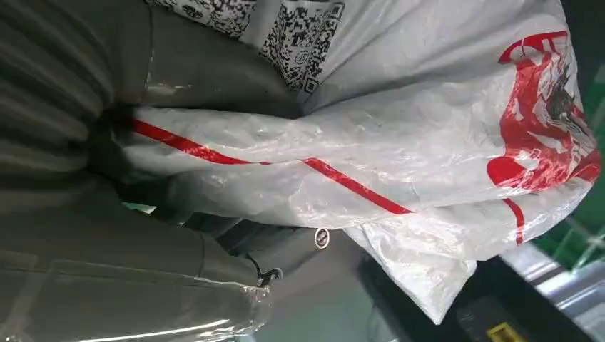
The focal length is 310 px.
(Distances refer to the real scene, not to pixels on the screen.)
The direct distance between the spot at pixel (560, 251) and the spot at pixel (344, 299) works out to 31.2 cm.
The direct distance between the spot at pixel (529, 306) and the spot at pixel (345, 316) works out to 23.9 cm.
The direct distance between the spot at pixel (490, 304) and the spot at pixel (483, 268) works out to 4.0 cm.
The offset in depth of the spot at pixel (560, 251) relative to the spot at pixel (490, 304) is 13.0 cm.
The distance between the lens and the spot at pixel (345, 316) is 45.5 cm.
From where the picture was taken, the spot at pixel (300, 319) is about 41.0 cm away.
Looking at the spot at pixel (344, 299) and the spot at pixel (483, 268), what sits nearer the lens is the spot at pixel (483, 268).
